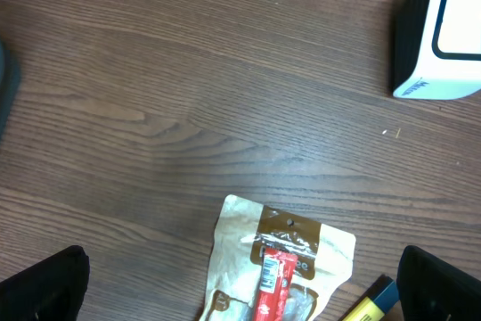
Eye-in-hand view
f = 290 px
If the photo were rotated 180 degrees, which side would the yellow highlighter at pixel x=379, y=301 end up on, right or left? left
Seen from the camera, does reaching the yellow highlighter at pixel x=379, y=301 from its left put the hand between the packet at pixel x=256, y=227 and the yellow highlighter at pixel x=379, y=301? yes
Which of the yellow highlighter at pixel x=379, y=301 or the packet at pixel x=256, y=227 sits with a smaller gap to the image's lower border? the yellow highlighter
